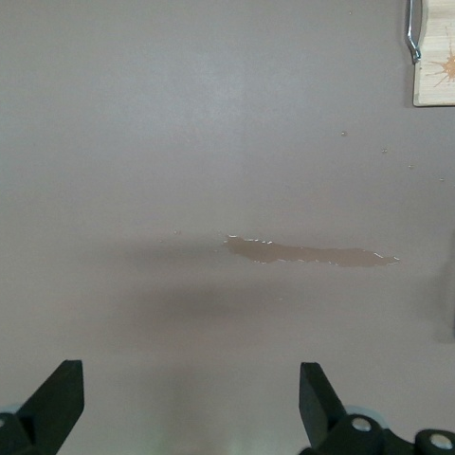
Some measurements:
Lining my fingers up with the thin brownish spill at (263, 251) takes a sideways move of 8.4cm to the right.
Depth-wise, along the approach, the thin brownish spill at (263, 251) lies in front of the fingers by 42.3cm.
